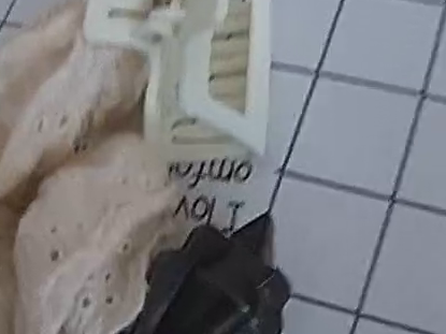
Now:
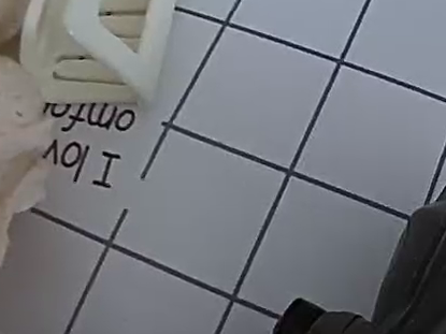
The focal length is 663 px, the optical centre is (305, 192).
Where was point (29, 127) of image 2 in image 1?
[159, 191]
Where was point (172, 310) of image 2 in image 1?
[305, 330]
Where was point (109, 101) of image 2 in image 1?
[226, 157]
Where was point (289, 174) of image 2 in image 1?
[392, 201]
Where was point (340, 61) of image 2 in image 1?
[422, 94]
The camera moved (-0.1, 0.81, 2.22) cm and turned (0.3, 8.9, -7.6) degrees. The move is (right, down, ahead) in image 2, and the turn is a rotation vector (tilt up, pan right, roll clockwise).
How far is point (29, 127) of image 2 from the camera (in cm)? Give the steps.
In image 1: (159, 191)
Lens distortion: too large to triangulate
Estimated depth ≈ 11.5 cm
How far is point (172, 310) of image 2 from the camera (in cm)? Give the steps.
In image 1: (305, 330)
Lens distortion: small
Corrected for the turn = (305, 330) rotated by (-0.3, -8.9, 7.6) degrees = (183, 327)
Disparity in y = 327 - 310 = 17 px
Pixels from centre = 327 - 192 = 135 px
Depth = (focal length · move down - pixels from centre · move ahead) / disparity = (663 · 0.81 - 135 · 2.22) / 17 = (537.03 - 299.7) / 17 = 237.33 / 17 = 14.0 cm
